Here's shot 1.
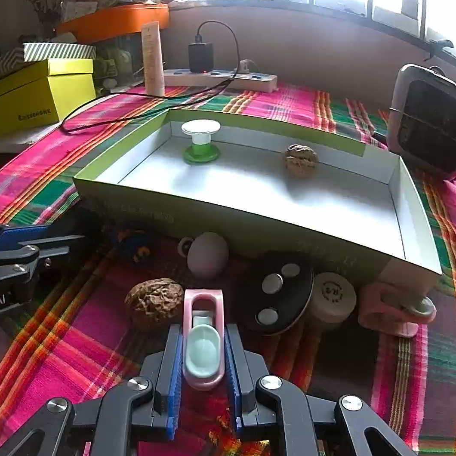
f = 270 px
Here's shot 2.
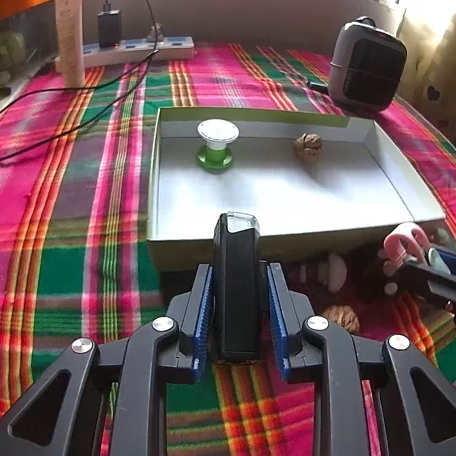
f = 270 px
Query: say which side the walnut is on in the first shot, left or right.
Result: left
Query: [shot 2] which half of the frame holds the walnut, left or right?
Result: right
